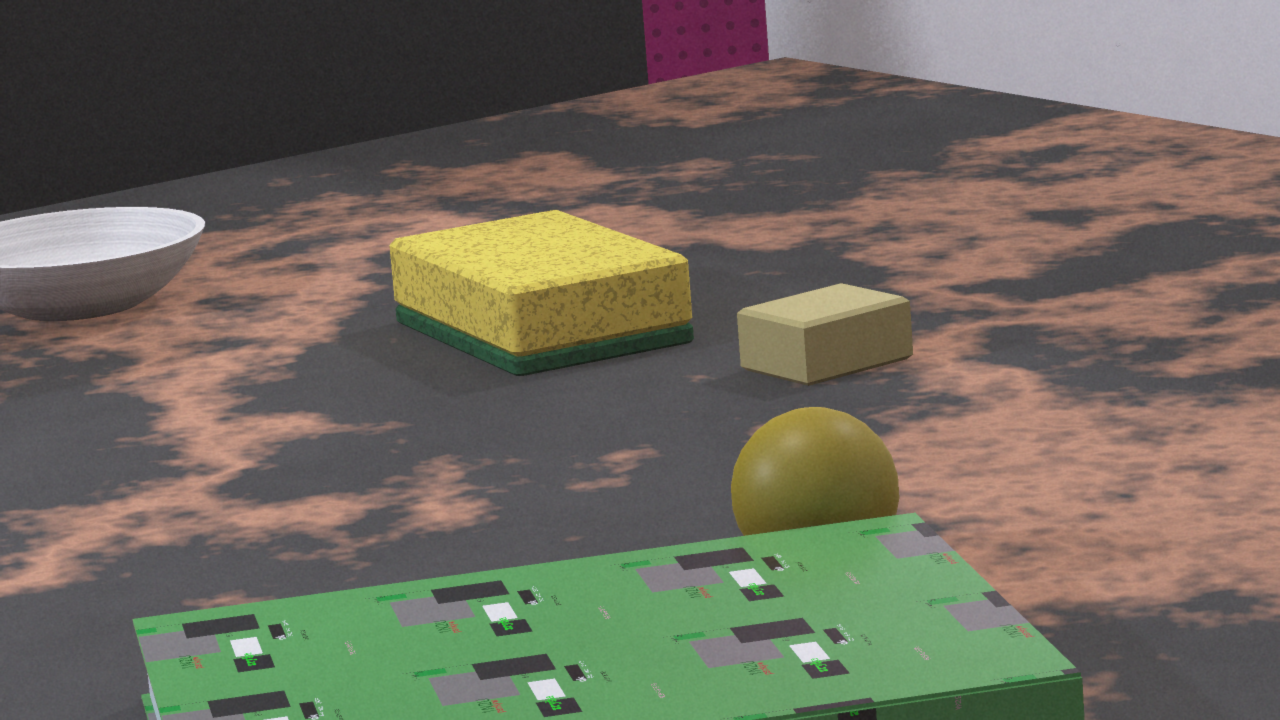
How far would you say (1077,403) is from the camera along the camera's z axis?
3.786 ft

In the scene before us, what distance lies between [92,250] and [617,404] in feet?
0.957

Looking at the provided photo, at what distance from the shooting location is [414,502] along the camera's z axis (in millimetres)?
1107

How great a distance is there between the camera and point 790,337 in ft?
3.926

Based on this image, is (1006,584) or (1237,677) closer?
(1237,677)

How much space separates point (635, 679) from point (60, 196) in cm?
88.0

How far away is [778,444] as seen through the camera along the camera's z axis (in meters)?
0.995

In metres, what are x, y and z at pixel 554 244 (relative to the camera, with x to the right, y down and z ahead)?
(-0.028, -0.037, 1.284)

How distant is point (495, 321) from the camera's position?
1.241 metres

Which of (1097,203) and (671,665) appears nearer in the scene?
(671,665)

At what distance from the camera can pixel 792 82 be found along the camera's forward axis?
66.53 inches

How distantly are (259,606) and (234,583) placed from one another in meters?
0.091

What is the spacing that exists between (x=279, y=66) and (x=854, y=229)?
1.447ft

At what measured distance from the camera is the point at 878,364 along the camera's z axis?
1211 mm

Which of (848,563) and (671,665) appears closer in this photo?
(671,665)

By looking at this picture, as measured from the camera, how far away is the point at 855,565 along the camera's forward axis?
0.951 metres

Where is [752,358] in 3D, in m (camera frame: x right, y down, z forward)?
(0.034, 0.000, 1.215)

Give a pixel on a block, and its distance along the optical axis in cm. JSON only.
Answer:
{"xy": [825, 334], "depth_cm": 119.6}

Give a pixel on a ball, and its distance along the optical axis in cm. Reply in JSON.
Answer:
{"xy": [812, 473], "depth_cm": 98.9}
